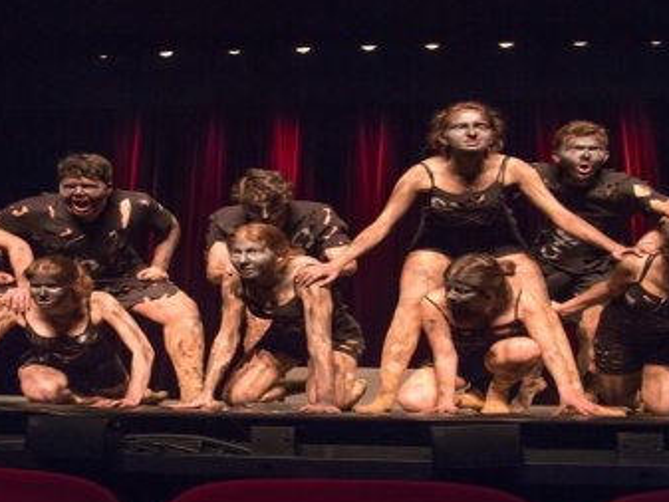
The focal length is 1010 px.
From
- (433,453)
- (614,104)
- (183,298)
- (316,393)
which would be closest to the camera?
(433,453)

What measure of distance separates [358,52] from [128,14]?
4.64 ft

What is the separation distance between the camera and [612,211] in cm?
470

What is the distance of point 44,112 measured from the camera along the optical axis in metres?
5.32

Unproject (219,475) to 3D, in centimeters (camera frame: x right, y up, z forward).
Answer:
(-36, -71, 316)

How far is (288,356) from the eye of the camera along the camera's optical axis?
4713 mm

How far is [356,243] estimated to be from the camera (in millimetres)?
4069

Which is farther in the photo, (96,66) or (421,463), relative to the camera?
(96,66)

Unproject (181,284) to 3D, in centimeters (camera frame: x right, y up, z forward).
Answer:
(-93, -20, 608)

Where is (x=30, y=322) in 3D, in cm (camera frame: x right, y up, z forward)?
(-130, -31, 420)

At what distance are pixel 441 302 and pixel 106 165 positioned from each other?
5.47 ft

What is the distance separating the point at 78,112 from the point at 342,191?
66.4 inches

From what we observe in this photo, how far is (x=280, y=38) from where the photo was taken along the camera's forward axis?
4.96 meters

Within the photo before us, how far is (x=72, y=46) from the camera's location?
4701mm

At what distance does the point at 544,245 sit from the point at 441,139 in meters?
0.90

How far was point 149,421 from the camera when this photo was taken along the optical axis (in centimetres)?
337

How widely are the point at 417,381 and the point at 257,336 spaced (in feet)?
2.98

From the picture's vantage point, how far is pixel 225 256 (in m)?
4.76

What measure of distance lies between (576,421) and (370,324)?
285cm

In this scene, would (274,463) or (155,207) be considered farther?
(155,207)

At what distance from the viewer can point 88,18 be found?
4.43 meters

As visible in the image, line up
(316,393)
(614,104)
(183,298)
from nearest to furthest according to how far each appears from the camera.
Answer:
(316,393)
(183,298)
(614,104)
